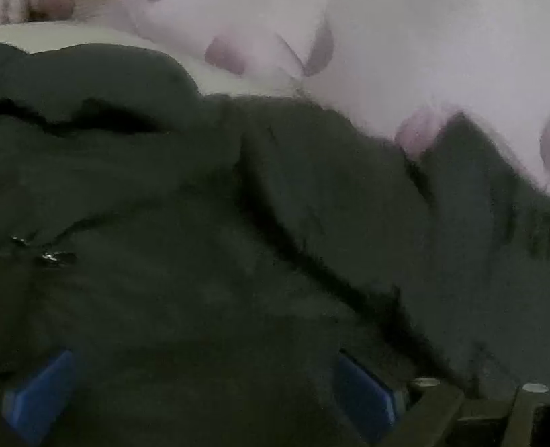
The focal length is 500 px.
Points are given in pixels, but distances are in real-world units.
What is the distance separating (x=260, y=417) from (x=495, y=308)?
0.536 feet

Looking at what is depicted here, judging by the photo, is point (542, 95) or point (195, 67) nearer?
point (542, 95)

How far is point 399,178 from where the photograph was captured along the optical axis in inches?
13.87

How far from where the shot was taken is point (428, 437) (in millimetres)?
73

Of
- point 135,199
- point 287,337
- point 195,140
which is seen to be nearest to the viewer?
point 287,337

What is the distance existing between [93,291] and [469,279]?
201mm

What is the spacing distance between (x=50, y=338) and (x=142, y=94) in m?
0.195

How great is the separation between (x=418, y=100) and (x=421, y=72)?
3.1 centimetres

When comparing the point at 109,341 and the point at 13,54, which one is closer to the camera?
the point at 109,341

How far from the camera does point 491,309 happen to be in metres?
0.245

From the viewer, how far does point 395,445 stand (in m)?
0.071

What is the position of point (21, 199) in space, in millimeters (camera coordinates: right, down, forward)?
(-106, -11, 190)

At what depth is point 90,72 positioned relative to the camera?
30.1 cm

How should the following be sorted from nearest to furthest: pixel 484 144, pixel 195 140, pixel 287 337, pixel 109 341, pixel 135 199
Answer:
pixel 109 341 < pixel 287 337 < pixel 135 199 < pixel 195 140 < pixel 484 144

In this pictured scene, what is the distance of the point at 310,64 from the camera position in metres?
0.545

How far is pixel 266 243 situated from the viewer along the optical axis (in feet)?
0.744

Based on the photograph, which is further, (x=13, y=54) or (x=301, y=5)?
(x=301, y=5)

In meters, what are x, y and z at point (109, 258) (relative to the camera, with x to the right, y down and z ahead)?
(-0.062, 0.013, 0.179)

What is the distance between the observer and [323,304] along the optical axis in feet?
0.663

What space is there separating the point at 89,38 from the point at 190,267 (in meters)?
0.483

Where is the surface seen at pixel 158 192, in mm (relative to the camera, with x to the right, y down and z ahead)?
(-55, -15, 232)

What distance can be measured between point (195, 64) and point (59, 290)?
1.525 ft

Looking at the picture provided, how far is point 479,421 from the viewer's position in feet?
0.267
